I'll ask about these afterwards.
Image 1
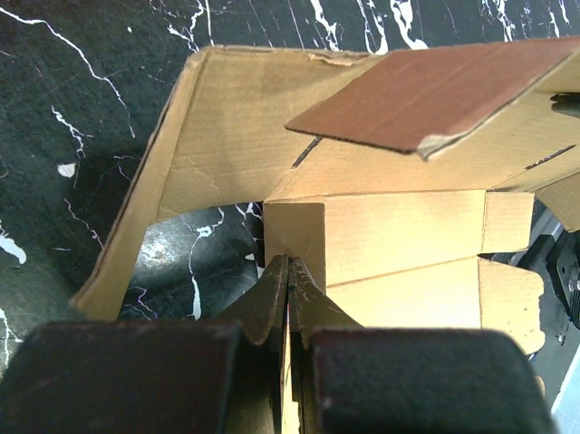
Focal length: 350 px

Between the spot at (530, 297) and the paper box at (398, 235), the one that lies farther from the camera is the spot at (530, 297).
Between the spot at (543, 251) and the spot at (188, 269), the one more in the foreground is the spot at (188, 269).
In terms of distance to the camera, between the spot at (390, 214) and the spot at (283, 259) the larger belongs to the spot at (390, 214).
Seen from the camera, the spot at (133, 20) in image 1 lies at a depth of 15 cm.
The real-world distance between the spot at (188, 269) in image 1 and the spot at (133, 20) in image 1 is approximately 11 cm.
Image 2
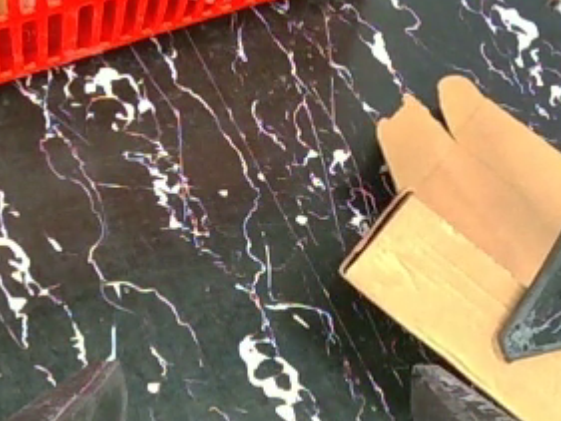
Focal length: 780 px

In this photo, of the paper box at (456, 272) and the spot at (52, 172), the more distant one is the spot at (52, 172).
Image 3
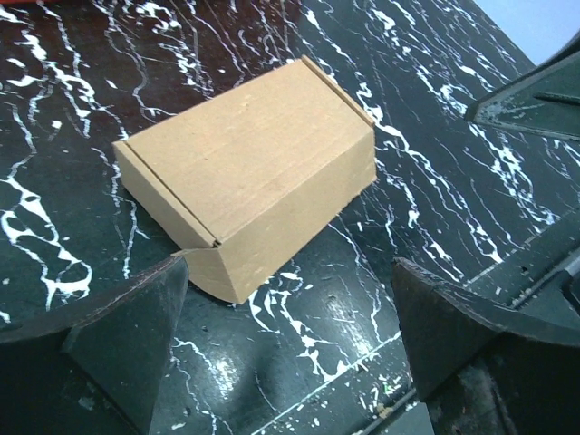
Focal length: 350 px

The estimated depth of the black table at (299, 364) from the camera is 24 cm.
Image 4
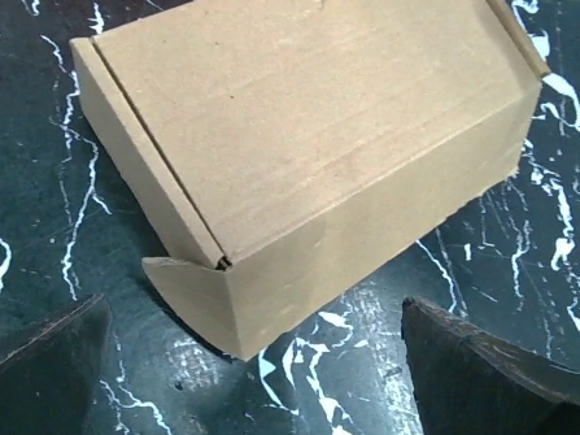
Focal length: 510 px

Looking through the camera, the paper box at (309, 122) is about 19 cm away.
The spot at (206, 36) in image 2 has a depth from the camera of 52 cm.
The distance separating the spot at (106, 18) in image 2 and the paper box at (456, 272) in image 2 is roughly 25 cm.
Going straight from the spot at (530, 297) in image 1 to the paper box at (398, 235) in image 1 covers 13 cm.
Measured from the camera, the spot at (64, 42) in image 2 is 44 cm away.
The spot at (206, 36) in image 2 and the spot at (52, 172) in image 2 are 14 cm apart.
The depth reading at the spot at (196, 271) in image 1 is 15 cm.
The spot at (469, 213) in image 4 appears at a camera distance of 27 cm.
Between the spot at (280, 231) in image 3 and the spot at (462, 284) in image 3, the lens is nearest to the spot at (280, 231) in image 3.
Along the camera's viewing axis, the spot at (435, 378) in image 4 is 12 cm out.
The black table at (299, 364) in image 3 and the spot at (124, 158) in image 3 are 17 cm apart.
